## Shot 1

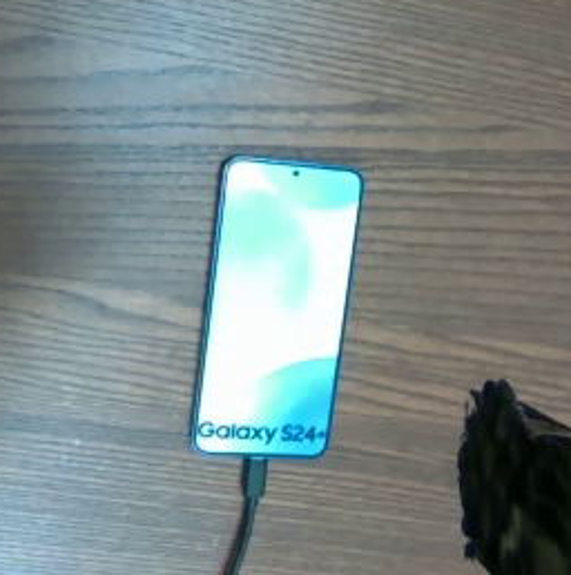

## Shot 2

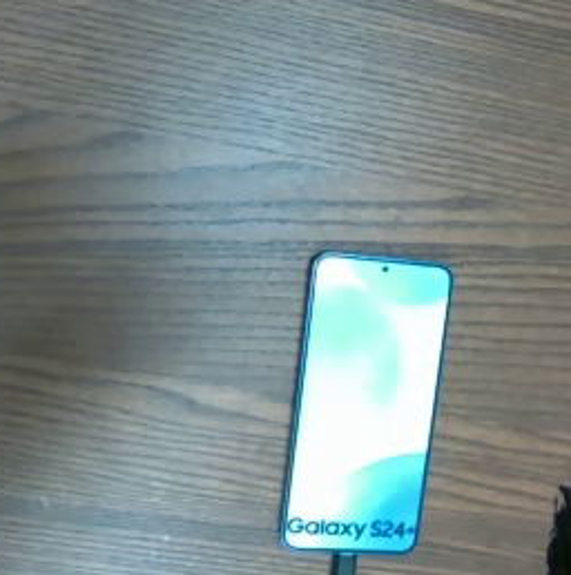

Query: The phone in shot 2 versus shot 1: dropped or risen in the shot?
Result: dropped
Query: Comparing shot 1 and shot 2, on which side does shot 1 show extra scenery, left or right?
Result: right
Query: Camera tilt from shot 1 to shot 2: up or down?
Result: up
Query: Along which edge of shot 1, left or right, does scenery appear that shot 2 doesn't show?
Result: right
